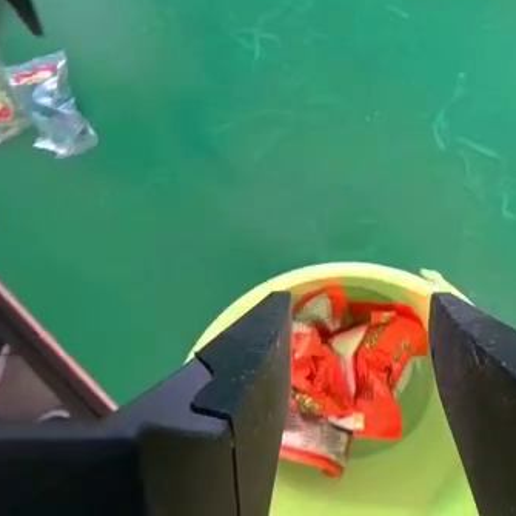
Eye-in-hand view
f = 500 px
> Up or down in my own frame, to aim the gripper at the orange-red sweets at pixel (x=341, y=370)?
You'd move down.
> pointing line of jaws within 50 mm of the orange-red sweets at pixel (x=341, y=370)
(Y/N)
N
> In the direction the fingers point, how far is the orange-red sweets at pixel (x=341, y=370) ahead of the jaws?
Estimated 134 mm.
